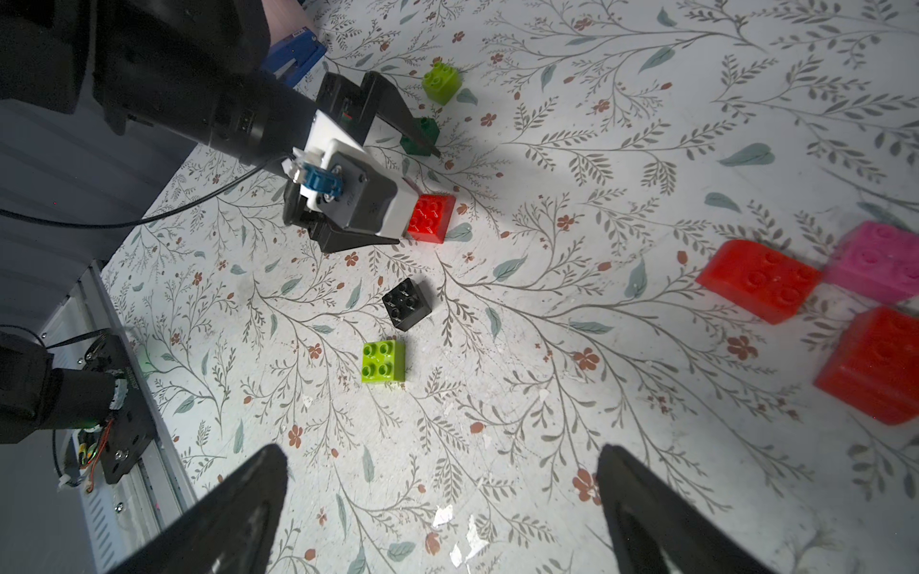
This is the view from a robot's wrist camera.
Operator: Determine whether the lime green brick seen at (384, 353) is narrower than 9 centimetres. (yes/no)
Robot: Yes.
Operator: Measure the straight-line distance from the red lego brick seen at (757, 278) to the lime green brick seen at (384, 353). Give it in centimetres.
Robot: Approximately 25.9 centimetres.
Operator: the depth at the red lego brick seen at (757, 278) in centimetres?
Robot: Its depth is about 19.5 centimetres.
